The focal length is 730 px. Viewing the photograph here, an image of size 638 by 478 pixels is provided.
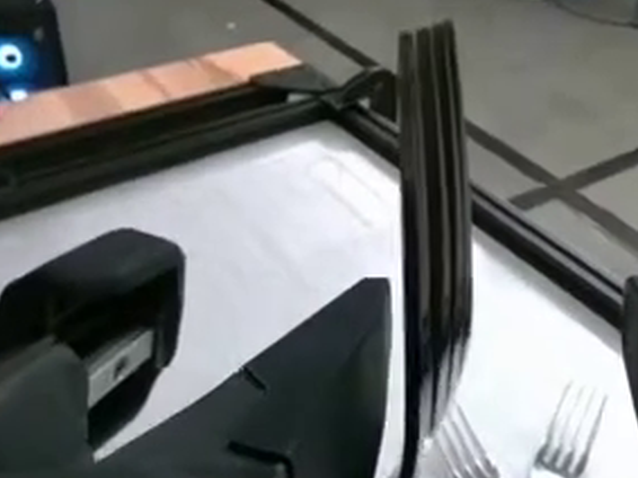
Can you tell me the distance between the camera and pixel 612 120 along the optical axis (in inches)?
94.33

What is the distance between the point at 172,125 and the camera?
64.1 cm

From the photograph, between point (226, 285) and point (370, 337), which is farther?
point (226, 285)

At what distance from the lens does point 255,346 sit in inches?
17.56

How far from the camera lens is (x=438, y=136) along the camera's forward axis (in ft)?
0.321

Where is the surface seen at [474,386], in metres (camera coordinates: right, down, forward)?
(0.088, 0.083, 0.409)

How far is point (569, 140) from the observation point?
7.540 ft

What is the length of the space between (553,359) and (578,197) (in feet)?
5.712

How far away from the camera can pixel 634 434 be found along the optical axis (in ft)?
1.227

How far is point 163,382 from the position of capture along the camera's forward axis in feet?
1.409

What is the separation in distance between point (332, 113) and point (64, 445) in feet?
1.786

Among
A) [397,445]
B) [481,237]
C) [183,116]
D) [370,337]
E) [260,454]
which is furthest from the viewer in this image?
[183,116]

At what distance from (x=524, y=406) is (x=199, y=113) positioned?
40.1 centimetres

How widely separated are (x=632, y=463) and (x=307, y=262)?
243mm

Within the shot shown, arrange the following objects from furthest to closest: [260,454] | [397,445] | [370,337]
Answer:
[397,445], [370,337], [260,454]

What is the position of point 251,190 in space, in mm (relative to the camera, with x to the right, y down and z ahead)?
(-49, -38, 580)

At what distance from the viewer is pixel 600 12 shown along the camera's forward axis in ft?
10.589

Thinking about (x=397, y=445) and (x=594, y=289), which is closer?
(x=397, y=445)

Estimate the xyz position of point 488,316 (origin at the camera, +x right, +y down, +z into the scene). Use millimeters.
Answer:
(106, 49, 454)

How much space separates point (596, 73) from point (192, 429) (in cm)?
292.8

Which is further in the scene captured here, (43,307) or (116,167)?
(116,167)

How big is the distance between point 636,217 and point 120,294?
6.543ft

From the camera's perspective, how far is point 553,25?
121.95 inches
